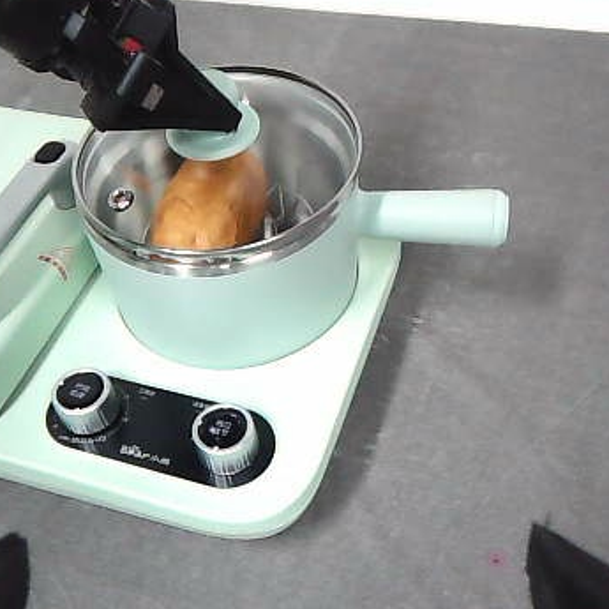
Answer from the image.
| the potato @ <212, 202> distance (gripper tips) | 32.9 cm |
